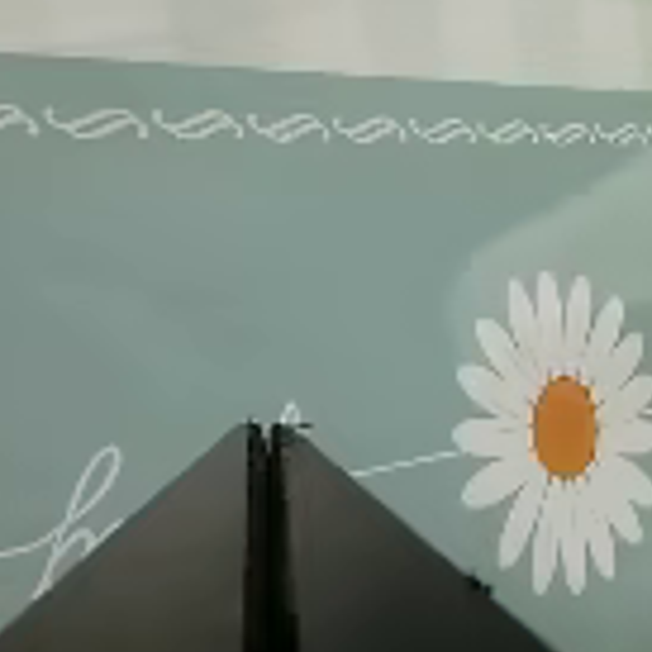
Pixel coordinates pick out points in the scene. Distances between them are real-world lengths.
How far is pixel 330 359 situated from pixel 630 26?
21.8 centimetres

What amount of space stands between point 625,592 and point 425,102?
0.204 metres

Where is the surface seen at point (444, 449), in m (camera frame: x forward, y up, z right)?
(0.396, -0.042, 0.041)

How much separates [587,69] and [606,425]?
0.143 meters

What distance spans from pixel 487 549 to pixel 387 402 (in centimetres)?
6.8

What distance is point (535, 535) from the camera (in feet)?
1.377

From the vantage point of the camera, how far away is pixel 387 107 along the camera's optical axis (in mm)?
393

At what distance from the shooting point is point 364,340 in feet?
1.242

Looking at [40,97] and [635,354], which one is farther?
[635,354]

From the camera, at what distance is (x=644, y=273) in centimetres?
47.4

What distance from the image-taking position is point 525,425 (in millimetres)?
422

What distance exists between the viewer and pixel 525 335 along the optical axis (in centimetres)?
42.6

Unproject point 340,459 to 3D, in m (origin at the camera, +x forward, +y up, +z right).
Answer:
(0.367, -0.043, 0.005)

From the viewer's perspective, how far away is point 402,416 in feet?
1.264

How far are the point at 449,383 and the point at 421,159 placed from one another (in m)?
0.079

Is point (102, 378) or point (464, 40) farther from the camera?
point (464, 40)

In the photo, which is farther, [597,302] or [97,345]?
[597,302]

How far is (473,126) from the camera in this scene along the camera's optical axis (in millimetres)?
419

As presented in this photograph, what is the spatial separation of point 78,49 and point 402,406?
0.157 m

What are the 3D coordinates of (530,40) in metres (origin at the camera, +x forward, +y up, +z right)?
(0.443, 0.111, 0.079)

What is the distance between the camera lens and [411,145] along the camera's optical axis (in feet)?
1.309
